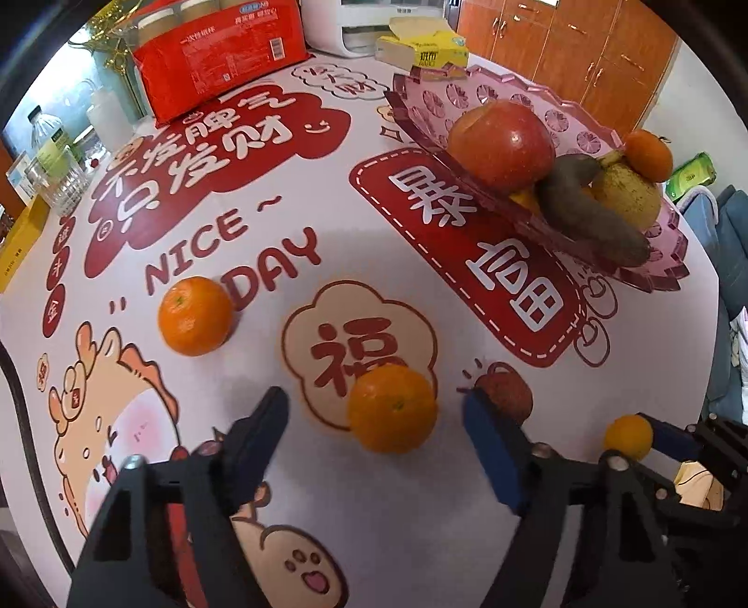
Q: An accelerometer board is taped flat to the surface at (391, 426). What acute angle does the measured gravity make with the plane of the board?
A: roughly 62°
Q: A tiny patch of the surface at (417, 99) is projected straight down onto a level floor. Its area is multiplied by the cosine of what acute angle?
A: roughly 49°
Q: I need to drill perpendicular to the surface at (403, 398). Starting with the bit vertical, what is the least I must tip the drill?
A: roughly 4°
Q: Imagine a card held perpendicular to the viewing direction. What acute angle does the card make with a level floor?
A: roughly 26°
